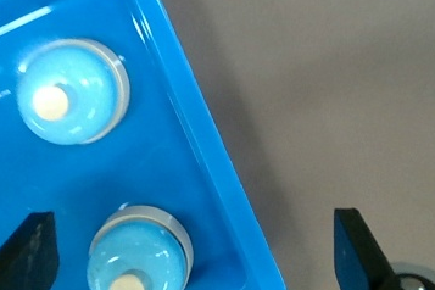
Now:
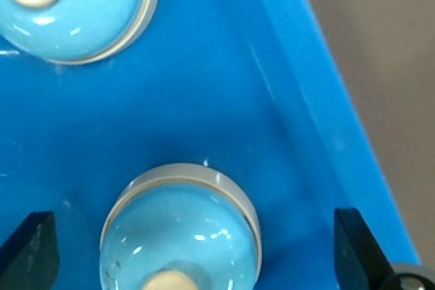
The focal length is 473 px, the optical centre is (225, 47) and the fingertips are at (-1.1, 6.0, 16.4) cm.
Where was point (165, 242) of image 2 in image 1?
[127, 257]
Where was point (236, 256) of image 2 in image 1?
[171, 267]
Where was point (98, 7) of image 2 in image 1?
[88, 115]
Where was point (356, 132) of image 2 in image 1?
[240, 198]
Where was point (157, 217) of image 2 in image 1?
[124, 241]
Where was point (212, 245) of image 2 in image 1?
[156, 260]
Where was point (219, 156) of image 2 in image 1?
[166, 202]
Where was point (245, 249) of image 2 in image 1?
[176, 263]
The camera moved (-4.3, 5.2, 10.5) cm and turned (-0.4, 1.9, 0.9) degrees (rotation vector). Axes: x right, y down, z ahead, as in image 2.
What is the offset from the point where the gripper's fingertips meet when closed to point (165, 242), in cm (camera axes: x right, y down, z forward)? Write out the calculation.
In image 1: (127, 257)
Lens distortion: small
With the camera's turn undone = (127, 257) rotated by (0.4, -1.9, -0.9) degrees = (114, 256)
Shift in x = 114 − 165 = -51 px
Pixels from centre = 114 − 225 = -111 px
Depth = (focal length × move right − pixels from centre × move ahead) ÷ shift = (473 × (-4.3) − (-111) × 10.5) ÷ (-51) = (-2033.9 − (-1165.5)) ÷ (-51) = -868.4 ÷ (-51) = 17.0 cm
Right of the camera = (x − centre x) × depth ÷ focal length = (165 − 225) × 17.0 ÷ 473 = -2.2 cm
Down from the camera = (y − centre y) × depth ÷ focal length = (242 − 47) × 17.0 ÷ 473 = 7.0 cm
From the fingertips = (right, down, depth) − fingertips = (-2.2, 7.0, 17.0) − (-1.1, 6.0, 16.4) = (-1.1, 1.0, 0.6) cm
Between the fingers? maybe
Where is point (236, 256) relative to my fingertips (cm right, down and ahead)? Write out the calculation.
In image 1: (171, 267)
Lens distortion: small
With the camera's turn undone = (171, 267) rotated by (0.4, -1.9, -0.9) degrees = (159, 265)
Shift in x = 159 − 236 = -77 px
Pixels from centre = 159 − 225 = -66 px
Depth = (focal length × move right − pixels from centre × move ahead) ÷ shift = (473 × (-4.3) − (-66) × 10.5) ÷ (-77) = (-2033.9 − (-693)) ÷ (-77) = -1340.9 ÷ (-77) = 17.4 cm
Right of the camera = (x − centre x) × depth ÷ focal length = (236 − 225) × 17.4 ÷ 473 = 0.4 cm
Down from the camera = (y − centre y) × depth ÷ focal length = (256 − 47) × 17.4 ÷ 473 = 7.7 cm
From the fingertips = (right, down, depth) − fingertips = (0.4, 7.7, 17.4) − (-1.1, 6.0, 16.4) = (1.5, 1.7, 1.0) cm
Between the fingers? no
